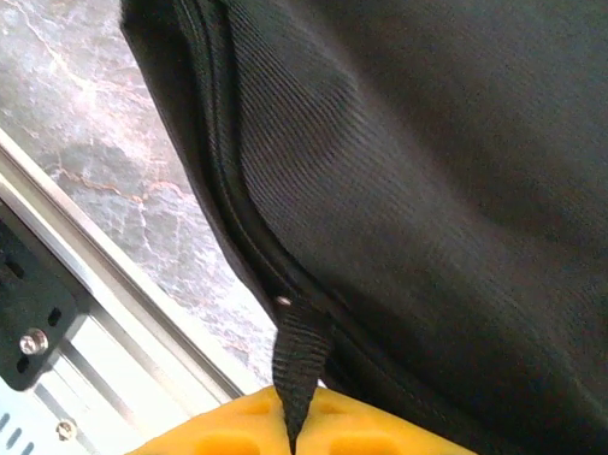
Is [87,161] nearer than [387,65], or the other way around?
[387,65]

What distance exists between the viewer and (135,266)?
23.0cm

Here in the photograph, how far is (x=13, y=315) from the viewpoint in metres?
0.244

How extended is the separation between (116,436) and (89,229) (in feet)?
0.354

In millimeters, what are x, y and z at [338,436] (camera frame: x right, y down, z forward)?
(5, 32, 71)

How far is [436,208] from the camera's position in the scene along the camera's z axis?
162 mm

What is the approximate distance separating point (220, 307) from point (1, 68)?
6.96 inches

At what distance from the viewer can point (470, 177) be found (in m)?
0.169

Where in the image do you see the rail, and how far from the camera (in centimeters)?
(93, 261), 23.8 centimeters

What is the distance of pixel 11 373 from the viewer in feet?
0.810

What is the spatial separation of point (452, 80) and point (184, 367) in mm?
173

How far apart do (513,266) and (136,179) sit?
0.170 meters

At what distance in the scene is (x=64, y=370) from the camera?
248 millimetres

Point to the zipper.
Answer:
[223,173]

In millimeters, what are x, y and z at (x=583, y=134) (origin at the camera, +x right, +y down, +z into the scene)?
(97, -33, 164)

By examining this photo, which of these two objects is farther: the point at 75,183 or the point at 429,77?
the point at 75,183

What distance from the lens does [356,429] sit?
2.85 inches

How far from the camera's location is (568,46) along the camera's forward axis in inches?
6.50

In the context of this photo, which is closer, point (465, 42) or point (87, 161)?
point (465, 42)
